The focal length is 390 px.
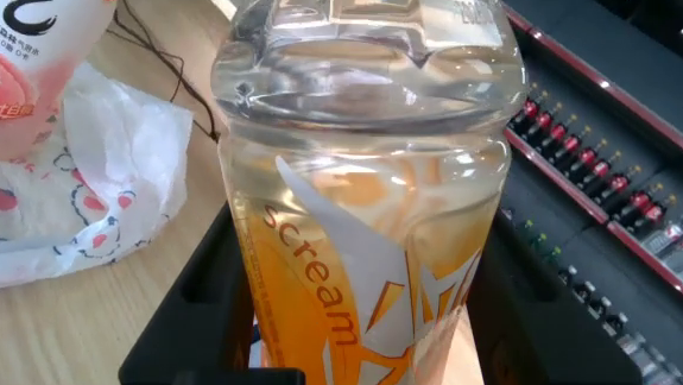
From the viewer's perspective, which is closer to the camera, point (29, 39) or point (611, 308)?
point (29, 39)

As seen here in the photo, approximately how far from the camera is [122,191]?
0.932 feet

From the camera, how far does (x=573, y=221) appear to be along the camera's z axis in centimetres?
169.9

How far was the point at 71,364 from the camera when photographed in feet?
0.690

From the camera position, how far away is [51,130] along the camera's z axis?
0.311m

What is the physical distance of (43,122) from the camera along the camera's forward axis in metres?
0.291

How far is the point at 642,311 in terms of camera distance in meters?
1.571

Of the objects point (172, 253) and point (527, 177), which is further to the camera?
point (527, 177)

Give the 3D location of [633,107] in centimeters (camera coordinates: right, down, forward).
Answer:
(137.1, -39.9, 185.5)

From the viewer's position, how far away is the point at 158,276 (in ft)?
0.976

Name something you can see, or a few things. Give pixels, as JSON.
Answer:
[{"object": "bottle", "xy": [365, 190]}]

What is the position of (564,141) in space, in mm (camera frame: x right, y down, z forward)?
(1017, -228, 1793)

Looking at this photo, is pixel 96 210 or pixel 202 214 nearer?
pixel 96 210

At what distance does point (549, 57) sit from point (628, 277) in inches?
45.07

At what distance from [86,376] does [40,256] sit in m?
0.073

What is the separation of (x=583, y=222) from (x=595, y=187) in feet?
0.540

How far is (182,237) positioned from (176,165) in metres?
0.070

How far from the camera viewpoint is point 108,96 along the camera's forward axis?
34.4 cm
